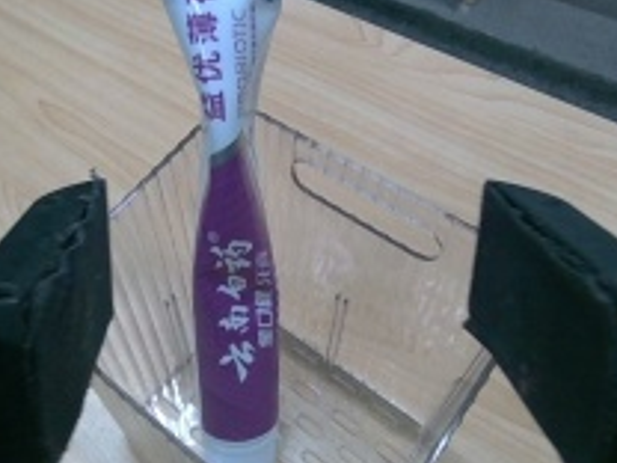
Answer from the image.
Which is closest to the camera between point (188, 366) and point (410, 114)? Answer: Point (188, 366) is nearer.
Please tell me the depth of point (4, 25) as seen from the camera. Answer: 41.2 cm or so.
Need the farther of point (226, 425) and point (99, 425) from the camera. Answer: Point (99, 425) lies farther out.
What depth does the camera see point (330, 247) at? Answer: About 22.8 cm.
Let me check the distance from point (330, 247) to point (226, 425). Answer: It's about 7.1 cm.
